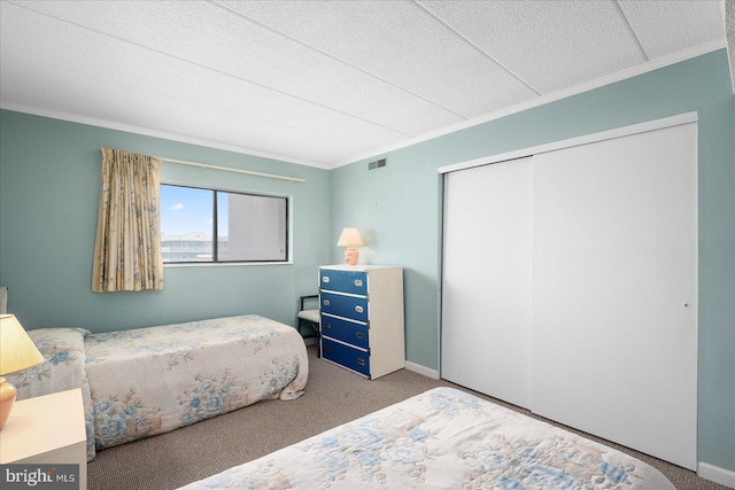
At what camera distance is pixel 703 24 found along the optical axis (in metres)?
1.74

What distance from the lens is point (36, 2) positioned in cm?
158

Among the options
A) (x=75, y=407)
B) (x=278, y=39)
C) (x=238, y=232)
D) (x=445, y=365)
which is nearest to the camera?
(x=75, y=407)

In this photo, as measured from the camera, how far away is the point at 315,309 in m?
4.53

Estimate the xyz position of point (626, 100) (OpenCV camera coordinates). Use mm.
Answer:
(1658, -926, 2209)

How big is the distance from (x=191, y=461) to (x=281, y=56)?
2.47 m

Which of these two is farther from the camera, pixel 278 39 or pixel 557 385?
pixel 557 385

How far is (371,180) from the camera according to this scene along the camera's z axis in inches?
159

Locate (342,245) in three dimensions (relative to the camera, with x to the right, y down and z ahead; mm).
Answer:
(-286, 0, 3994)

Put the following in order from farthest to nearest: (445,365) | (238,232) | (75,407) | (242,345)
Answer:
(238,232), (445,365), (242,345), (75,407)

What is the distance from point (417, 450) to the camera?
1259 mm

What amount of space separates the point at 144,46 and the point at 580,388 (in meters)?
3.47

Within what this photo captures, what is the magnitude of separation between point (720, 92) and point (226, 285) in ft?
13.8

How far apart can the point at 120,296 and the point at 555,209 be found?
12.4ft

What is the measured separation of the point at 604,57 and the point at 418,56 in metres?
1.11

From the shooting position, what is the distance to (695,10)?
1.65 metres

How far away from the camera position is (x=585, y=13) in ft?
5.48

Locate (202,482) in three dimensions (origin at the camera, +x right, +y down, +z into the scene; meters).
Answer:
(-0.51, 0.74, 1.08)

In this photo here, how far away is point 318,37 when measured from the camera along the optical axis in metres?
1.84

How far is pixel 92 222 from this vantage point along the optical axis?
3.05 m

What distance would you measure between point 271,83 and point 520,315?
100 inches

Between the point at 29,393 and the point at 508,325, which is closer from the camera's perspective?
the point at 29,393

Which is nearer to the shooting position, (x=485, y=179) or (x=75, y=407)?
(x=75, y=407)
